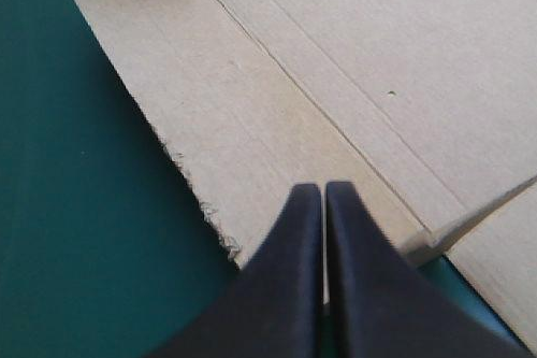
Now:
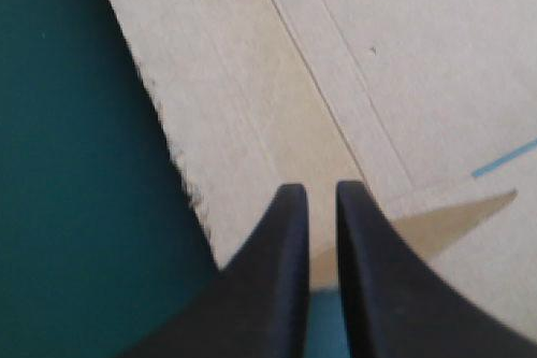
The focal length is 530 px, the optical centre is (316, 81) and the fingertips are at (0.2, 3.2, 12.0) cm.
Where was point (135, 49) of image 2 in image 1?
[160, 131]
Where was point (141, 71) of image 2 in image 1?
[167, 148]
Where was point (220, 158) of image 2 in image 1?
[254, 210]
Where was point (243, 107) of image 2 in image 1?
[271, 163]
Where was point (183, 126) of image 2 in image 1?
[213, 187]
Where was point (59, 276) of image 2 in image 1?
out of view
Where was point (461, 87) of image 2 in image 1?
[489, 105]
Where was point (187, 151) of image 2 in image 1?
[220, 208]
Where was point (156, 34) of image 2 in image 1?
[178, 116]
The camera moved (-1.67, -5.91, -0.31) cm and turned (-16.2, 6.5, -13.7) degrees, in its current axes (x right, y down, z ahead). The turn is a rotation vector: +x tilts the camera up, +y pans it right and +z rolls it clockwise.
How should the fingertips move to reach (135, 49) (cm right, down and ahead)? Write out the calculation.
Match in image 1: (160, 131)
Lens distortion: small
Without the rotation = (160, 131) rotated by (16.2, -6.5, 13.7) degrees = (98, -69)
Shift in y = -69 - 49 = -118 px
Pixels from centre = -69 - 81 = -150 px
Depth = (focal length · move down - pixels from centre · move ahead) / shift = (530 · (-5.91) - (-150) · (-0.31)) / (-118) = (-3132.3 - 46.5) / (-118) = -3178.8 / (-118) = 26.9 cm
Right of the camera = (x - centre x) · depth / focal length = (135 - 316) · 26.9 / 530 = -9.2 cm
Down from the camera = (y - centre y) · depth / focal length = (49 - 81) · 26.9 / 530 = -1.6 cm
From the fingertips = (right, down, depth) - fingertips = (-9.2, -1.6, 26.9) - (0.2, 3.2, 12.0) = (-9.4, -4.8, 14.9) cm
Between the fingers? no
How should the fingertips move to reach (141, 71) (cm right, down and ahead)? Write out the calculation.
Match in image 1: (167, 148)
Lens distortion: small
Without the rotation = (167, 148) rotated by (16.2, -6.5, 13.7) degrees = (103, -49)
Shift in y = -49 - 71 = -120 px
Pixels from centre = -49 - 81 = -130 px
Depth = (focal length · move down - pixels from centre · move ahead) / shift = (530 · (-5.91) - (-130) · (-0.31)) / (-120) = (-3132.3 - 40.3) / (-120) = -3172.6 / (-120) = 26.4 cm
Right of the camera = (x - centre x) · depth / focal length = (141 - 316) · 26.4 / 530 = -8.7 cm
Down from the camera = (y - centre y) · depth / focal length = (71 - 81) · 26.4 / 530 = -0.5 cm
From the fingertips = (right, down, depth) - fingertips = (-8.7, -0.5, 26.4) - (0.2, 3.2, 12.0) = (-8.9, -3.7, 14.4) cm
Between the fingers? no
